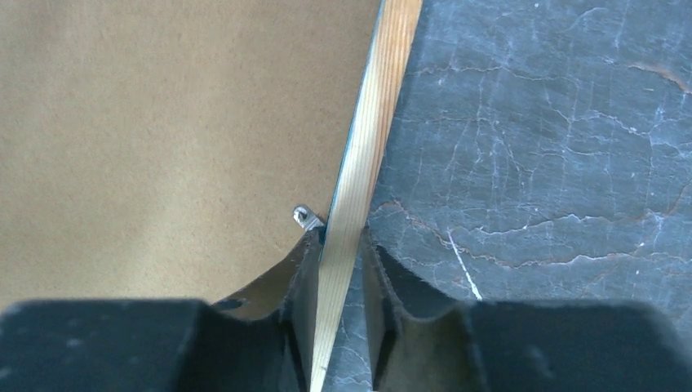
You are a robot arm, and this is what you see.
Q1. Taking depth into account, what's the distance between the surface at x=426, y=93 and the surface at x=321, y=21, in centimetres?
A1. 5.5 cm.

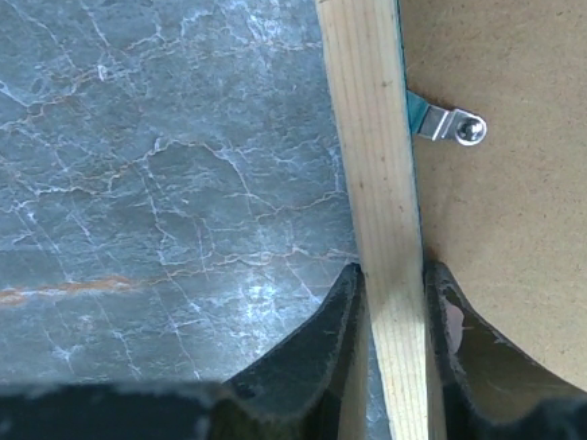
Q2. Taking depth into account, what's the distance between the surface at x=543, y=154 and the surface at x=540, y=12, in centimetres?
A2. 3.4 cm.

